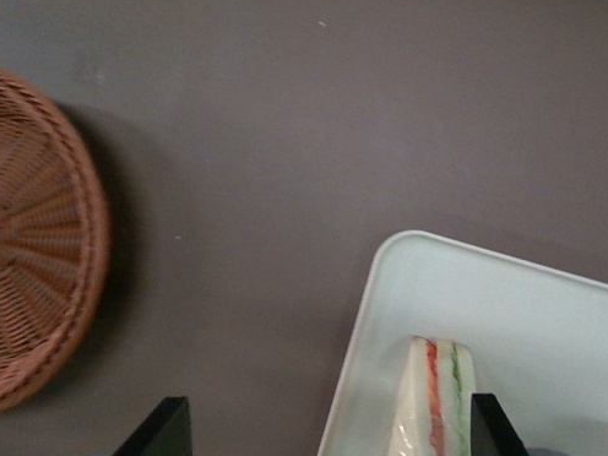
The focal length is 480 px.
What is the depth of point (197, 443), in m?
0.41
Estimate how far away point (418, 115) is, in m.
0.39
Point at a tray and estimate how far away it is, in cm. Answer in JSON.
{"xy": [586, 361], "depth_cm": 37.0}
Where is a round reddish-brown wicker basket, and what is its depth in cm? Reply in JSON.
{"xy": [36, 201], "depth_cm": 41.3}
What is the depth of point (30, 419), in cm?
42.4
